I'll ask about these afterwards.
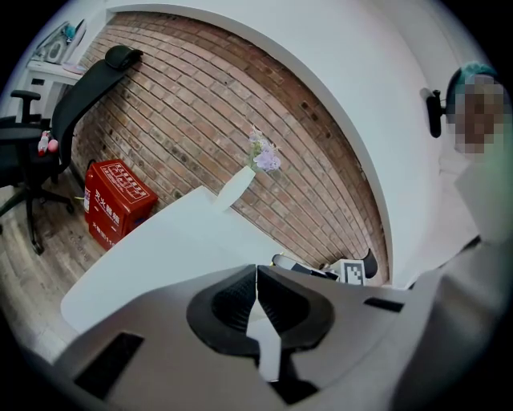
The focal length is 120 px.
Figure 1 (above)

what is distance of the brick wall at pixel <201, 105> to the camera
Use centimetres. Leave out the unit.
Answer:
44.7
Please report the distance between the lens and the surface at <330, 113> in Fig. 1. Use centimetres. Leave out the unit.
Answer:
46.2
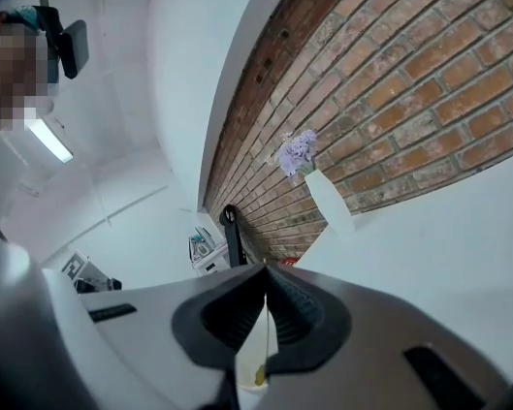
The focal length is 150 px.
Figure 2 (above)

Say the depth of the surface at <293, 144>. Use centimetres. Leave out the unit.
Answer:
34.2
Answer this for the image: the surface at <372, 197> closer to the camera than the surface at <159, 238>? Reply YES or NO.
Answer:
YES
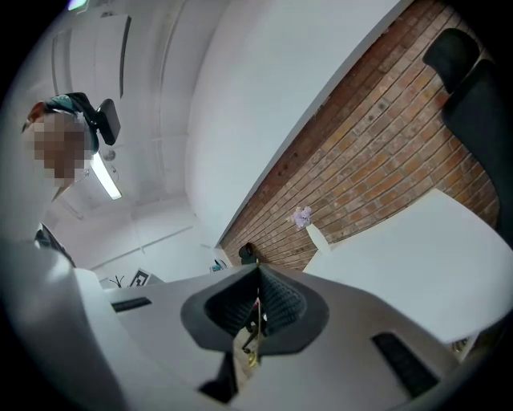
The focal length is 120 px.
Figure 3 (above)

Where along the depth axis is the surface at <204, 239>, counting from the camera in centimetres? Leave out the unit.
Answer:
268.8
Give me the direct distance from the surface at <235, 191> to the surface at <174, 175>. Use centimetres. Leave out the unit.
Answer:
212.2
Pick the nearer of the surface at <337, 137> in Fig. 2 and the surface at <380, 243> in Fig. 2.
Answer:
surface at <380, 243> in Fig. 2
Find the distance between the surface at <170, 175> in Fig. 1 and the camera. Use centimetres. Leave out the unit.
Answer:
54.2
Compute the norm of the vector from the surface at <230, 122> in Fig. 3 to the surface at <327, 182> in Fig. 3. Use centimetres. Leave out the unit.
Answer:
93.6
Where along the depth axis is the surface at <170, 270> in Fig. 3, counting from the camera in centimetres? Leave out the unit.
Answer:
201.1
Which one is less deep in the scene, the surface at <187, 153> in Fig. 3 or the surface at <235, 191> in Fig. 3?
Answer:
surface at <235, 191> in Fig. 3
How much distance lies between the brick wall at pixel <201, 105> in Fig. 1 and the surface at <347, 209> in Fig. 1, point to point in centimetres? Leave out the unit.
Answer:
104.8
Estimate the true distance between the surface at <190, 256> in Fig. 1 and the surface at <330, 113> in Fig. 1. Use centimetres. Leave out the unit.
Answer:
80.0
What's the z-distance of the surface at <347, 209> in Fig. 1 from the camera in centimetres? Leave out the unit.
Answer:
71.8
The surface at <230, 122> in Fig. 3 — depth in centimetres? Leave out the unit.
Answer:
94.0
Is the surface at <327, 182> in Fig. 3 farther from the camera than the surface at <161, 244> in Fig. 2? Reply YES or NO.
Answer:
NO
